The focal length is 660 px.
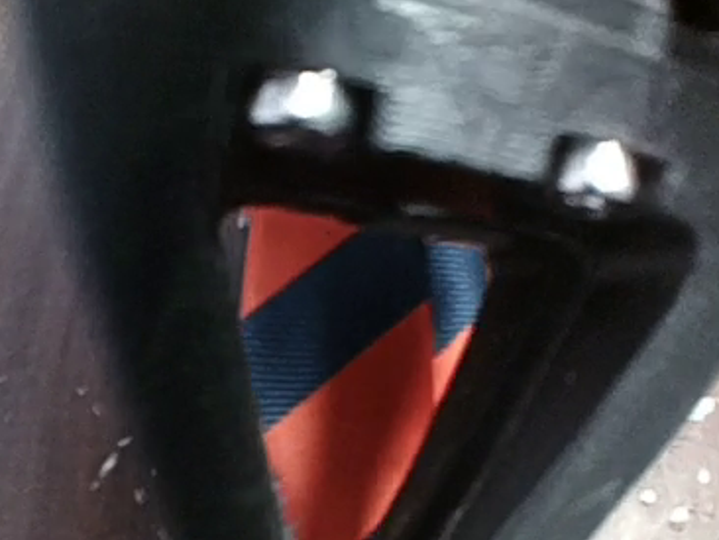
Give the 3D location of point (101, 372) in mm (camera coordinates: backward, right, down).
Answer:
(-122, -51, 19)

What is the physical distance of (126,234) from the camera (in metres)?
0.04

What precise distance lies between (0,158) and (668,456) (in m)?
0.17

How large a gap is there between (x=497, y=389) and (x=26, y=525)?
0.09m

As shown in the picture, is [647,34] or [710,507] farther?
[710,507]

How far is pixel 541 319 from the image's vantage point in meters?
0.06

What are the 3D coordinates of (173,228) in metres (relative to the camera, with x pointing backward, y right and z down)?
(-0.037, -0.011, -0.002)

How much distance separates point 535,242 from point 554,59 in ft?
0.07

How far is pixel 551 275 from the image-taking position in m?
0.06

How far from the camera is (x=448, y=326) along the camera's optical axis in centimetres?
11.3

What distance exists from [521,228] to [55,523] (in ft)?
0.32

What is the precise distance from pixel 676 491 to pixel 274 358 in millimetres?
79

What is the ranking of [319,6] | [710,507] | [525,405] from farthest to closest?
[710,507] > [525,405] > [319,6]

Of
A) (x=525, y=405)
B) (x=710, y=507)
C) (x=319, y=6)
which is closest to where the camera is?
(x=319, y=6)

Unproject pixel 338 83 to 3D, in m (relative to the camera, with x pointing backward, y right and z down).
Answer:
(-0.037, -0.001, -0.011)

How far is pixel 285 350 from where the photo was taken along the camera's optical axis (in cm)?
11.2

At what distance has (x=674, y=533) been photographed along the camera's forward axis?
10.5 centimetres

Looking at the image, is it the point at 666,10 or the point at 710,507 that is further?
the point at 710,507

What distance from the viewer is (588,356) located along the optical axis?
0.05 meters

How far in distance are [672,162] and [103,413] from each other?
108 millimetres

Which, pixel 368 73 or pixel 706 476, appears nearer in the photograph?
pixel 368 73

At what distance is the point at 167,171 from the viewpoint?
0.04 meters

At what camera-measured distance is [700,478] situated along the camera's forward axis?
0.363 ft
